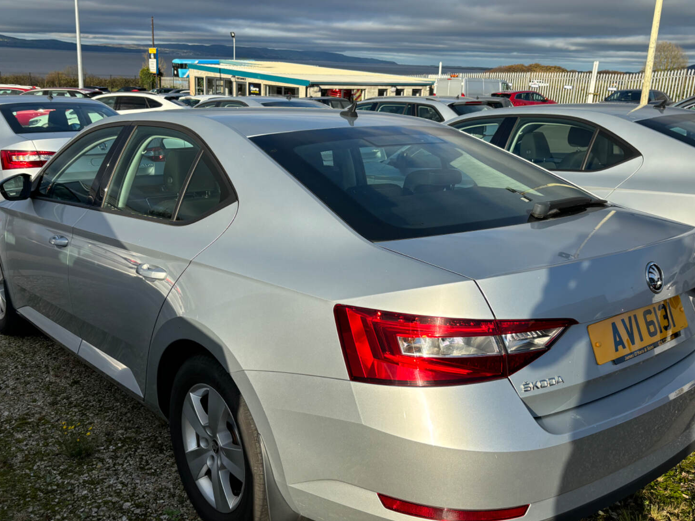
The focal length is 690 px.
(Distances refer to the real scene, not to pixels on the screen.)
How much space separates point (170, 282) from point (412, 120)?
152 cm

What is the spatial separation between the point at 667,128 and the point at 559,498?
375 cm

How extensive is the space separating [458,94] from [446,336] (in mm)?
37392

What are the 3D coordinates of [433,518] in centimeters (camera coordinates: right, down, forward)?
(24, 72, 194)

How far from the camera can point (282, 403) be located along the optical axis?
7.11 ft

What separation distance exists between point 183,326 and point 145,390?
1.92 ft

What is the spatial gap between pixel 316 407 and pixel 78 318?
1933mm

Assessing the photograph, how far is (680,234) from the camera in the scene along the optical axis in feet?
8.10

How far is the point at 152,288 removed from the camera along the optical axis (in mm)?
2809

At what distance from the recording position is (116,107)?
15.3m

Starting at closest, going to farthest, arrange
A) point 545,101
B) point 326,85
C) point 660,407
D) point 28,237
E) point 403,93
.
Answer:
point 660,407 → point 28,237 → point 545,101 → point 326,85 → point 403,93

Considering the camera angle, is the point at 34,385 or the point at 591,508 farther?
the point at 34,385

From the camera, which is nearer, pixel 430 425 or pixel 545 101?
pixel 430 425

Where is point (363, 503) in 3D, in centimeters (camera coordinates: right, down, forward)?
(5, 71, 204)

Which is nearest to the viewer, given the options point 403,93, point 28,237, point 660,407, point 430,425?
point 430,425

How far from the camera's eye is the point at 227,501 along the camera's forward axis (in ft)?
8.56

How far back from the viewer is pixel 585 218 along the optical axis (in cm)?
256

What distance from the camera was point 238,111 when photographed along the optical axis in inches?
130

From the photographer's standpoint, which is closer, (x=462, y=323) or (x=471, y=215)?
(x=462, y=323)

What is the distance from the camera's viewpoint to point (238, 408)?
7.75ft

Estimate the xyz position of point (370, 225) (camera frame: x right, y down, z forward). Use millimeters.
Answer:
(76, -117, 2289)

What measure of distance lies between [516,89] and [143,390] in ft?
138

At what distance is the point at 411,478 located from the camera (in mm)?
1922
